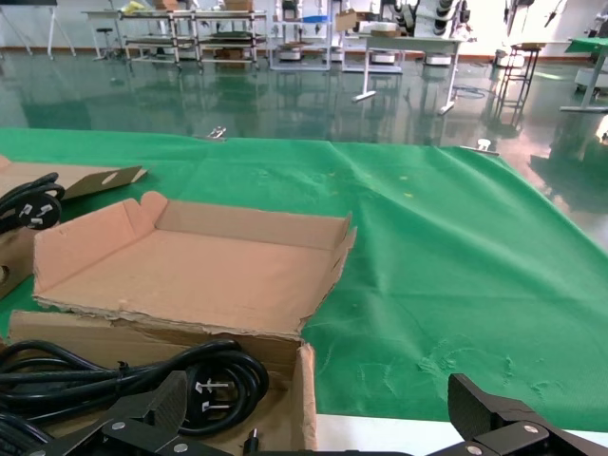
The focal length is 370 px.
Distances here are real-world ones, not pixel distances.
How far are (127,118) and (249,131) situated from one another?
3.925 ft

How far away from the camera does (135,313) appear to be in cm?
28.5

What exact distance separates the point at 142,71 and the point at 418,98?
11.074 feet

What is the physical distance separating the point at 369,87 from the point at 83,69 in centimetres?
366.9

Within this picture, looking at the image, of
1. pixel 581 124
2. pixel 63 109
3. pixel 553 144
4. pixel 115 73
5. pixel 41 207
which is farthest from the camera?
pixel 115 73

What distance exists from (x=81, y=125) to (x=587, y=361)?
369.5cm

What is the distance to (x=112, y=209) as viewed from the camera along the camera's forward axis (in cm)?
39.6

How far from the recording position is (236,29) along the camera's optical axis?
4.516 m

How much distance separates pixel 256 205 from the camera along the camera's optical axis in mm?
508

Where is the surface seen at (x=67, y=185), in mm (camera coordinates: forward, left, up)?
(458, 295, 54)

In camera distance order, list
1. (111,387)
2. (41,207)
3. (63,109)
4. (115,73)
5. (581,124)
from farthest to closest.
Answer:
(115,73), (63,109), (581,124), (41,207), (111,387)

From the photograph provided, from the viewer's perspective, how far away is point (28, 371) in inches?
10.63

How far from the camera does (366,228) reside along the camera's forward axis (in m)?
0.454

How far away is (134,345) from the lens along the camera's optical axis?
0.282m

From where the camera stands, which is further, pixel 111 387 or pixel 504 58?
pixel 504 58

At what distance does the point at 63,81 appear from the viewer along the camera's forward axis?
4269 millimetres

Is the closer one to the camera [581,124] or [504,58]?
[581,124]

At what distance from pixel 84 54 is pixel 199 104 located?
308.4cm

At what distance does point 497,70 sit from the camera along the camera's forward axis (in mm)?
4461

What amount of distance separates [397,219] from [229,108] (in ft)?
10.648

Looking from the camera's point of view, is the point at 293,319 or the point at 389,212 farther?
the point at 389,212

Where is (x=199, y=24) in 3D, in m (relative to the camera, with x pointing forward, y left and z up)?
(4.598, 1.332, 2.560)

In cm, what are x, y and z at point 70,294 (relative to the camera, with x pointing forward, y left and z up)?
(30.9, 19.7, -5.5)
